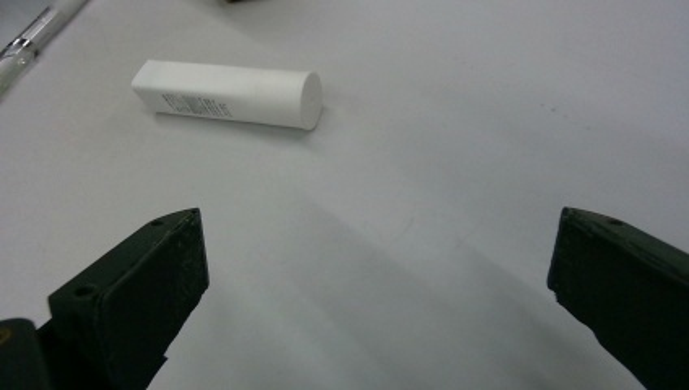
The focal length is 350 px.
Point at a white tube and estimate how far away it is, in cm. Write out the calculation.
Position in the image: (228, 93)
Opposite edges: (131, 87), (323, 102)
Size in pixels = √((323 - 131)² + (102 - 87)²) = 193 px
Real size ≈ 9.1 cm
Depth = focal length × real size / size in pixels = 350 × 9.1 / 193 = 16.5 cm
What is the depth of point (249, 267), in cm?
13.3
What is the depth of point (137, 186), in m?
0.159
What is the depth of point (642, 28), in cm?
16.4
